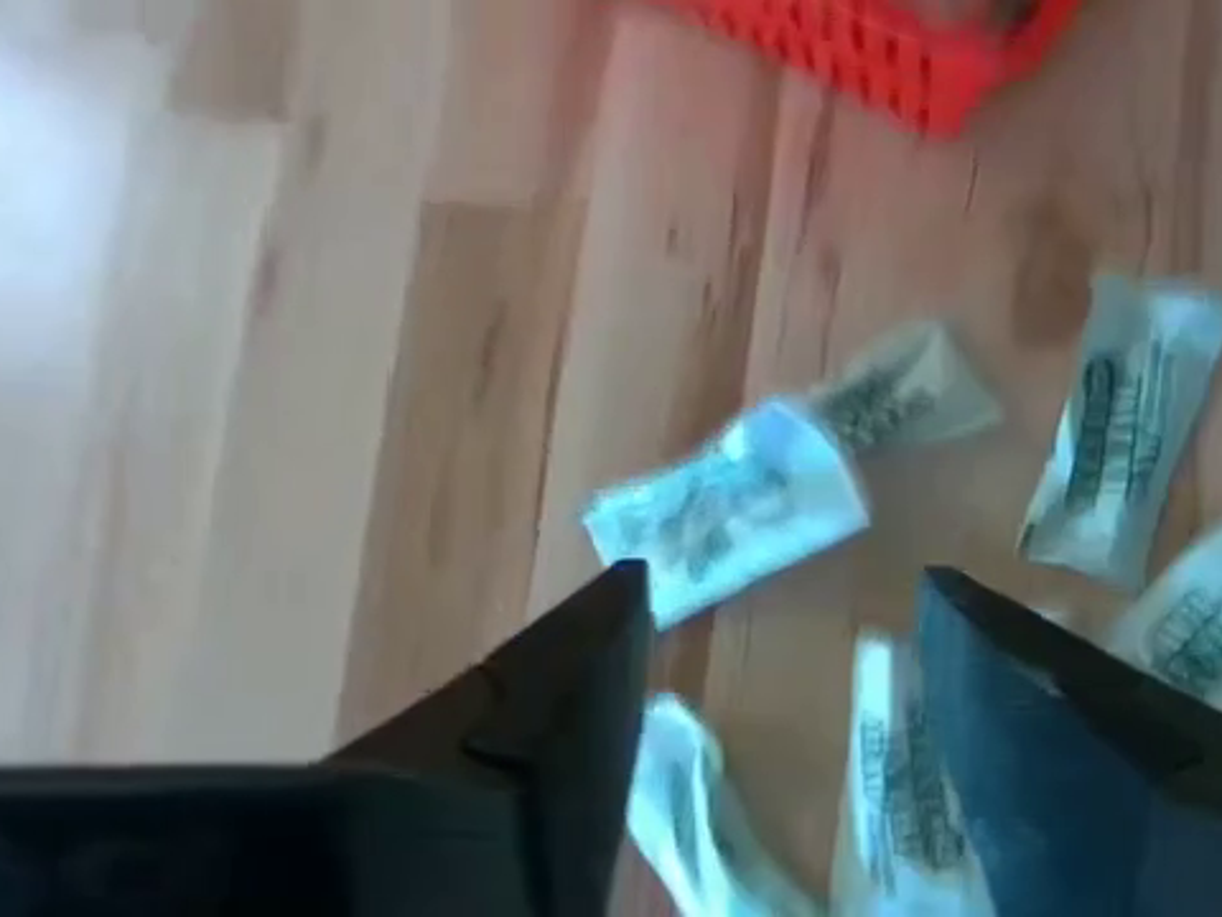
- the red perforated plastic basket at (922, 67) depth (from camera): 16.0 centimeters
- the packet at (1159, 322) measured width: 2.5 centimeters
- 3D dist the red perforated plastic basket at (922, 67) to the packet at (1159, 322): 7.2 centimeters
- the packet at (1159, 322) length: 6.6 centimeters
